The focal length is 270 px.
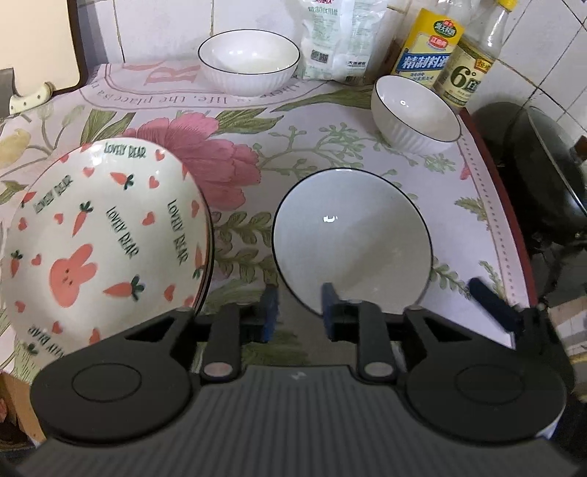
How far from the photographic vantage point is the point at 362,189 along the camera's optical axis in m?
0.197

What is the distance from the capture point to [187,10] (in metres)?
0.264

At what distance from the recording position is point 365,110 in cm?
33.8

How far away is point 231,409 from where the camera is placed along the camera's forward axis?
4.7 centimetres

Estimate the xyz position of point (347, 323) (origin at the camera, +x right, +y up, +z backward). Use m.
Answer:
(0.019, -0.036, -0.099)

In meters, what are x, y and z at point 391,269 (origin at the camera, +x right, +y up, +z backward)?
(0.070, -0.030, -0.192)

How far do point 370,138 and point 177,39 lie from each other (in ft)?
1.028

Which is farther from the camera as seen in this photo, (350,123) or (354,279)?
(350,123)

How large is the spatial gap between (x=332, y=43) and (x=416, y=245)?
26.8 cm

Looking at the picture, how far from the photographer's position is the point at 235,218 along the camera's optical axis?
237 millimetres

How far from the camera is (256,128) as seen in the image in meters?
0.288

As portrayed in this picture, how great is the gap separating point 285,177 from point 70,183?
0.699 feet

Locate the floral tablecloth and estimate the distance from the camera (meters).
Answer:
[293,147], 0.285 meters

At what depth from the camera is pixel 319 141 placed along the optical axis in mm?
295

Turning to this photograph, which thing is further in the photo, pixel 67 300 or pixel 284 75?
pixel 284 75

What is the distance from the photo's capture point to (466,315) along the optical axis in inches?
9.24

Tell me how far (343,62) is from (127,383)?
0.380 meters

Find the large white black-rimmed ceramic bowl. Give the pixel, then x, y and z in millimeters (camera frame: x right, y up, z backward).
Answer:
[352,242], at (41, -11, -201)

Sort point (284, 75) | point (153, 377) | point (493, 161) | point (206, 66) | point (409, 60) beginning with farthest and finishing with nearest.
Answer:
point (493, 161) > point (409, 60) > point (284, 75) > point (206, 66) > point (153, 377)
